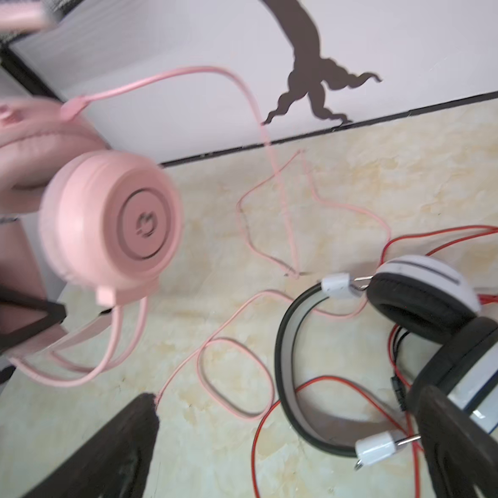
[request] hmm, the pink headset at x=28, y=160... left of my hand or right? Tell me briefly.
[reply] Left for the pink headset at x=28, y=160.
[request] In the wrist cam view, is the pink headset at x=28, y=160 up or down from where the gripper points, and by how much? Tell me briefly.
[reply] Looks like 2in up.
